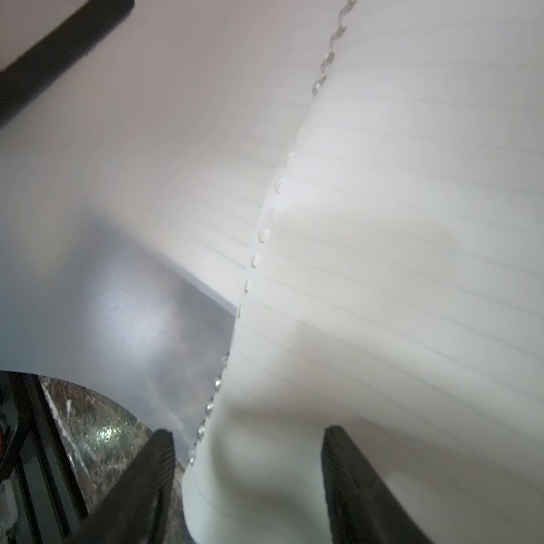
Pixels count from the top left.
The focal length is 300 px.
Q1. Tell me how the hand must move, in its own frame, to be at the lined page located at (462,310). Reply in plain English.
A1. Move the gripper 2.3 inches to the right, 1.7 inches up and 0.3 inches forward.

